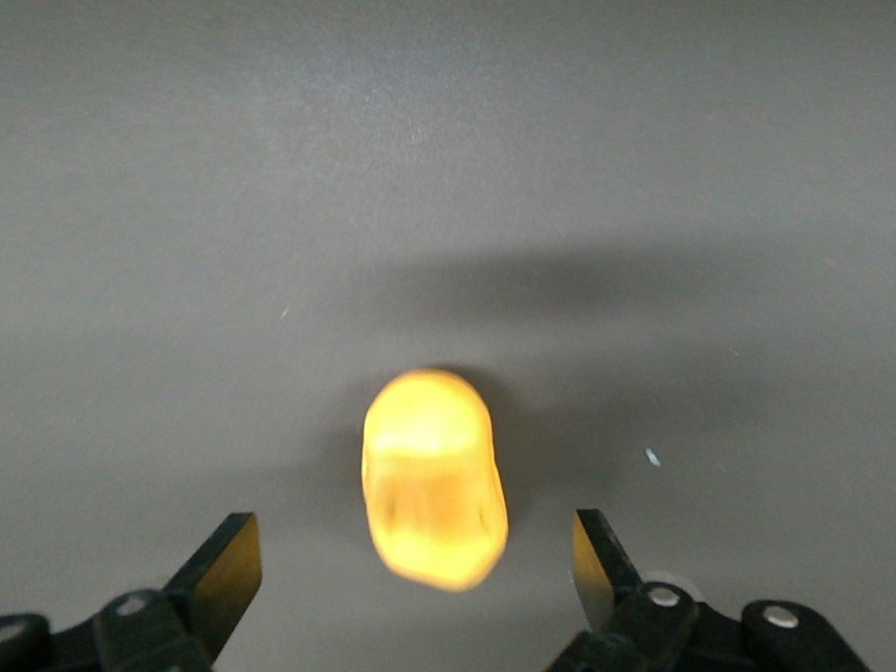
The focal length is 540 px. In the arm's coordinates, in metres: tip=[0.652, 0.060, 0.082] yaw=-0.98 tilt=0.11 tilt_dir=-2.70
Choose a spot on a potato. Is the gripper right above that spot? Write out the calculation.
Potato: at (433, 479)
Spot straight below the gripper: (427, 483)
Gap right in the image ≈ 0.003 m
Gap up in the image ≈ 0.002 m
Image right, in the arm's axes = (cos(yaw), sin(yaw)) = (cos(-0.98), sin(-0.98)) = (0.557, -0.830)
Image up, in the arm's axes = (-sin(yaw), cos(yaw)) = (0.830, 0.557)
Move = gap right × image right + gap up × image up = 0.003 × (0.557, -0.830) + 0.002 × (0.830, 0.557) = (0.003, -0.001) m
Target = tip + move = (0.652, 0.060) + (0.003, -0.001) = (0.655, 0.059) m
Length of the move = √(0.003² + (-0.001)²) = 0.003 m
Lined up (within 0.02 m)? 0.003 < 0.02, so yes
